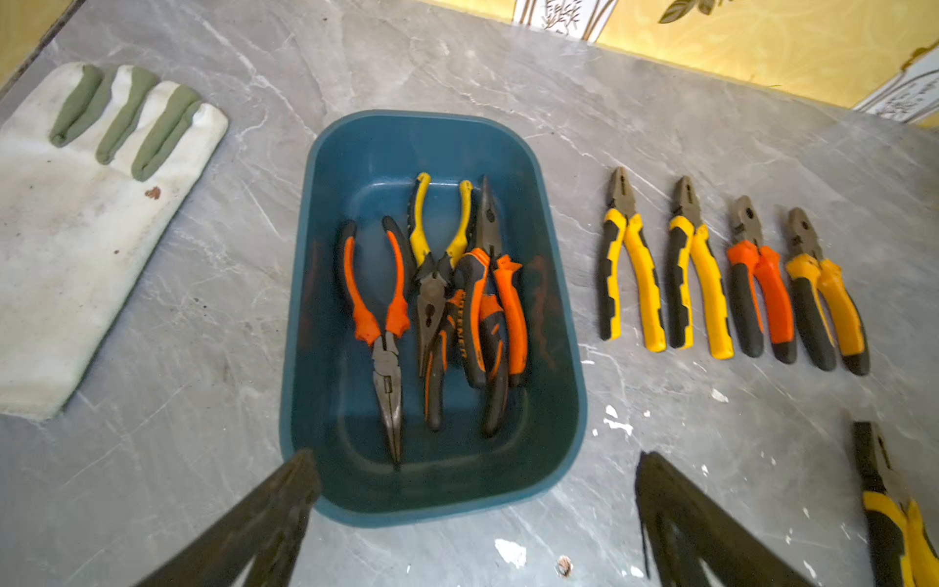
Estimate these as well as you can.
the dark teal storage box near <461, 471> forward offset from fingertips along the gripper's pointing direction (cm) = 8
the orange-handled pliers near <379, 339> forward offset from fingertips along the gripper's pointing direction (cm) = 13
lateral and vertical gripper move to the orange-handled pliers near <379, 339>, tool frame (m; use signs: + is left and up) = 0.06, -0.05
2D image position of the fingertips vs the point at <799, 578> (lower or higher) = higher
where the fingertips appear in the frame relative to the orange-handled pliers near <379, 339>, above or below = below
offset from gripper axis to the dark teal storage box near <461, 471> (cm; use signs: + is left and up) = 1, -12
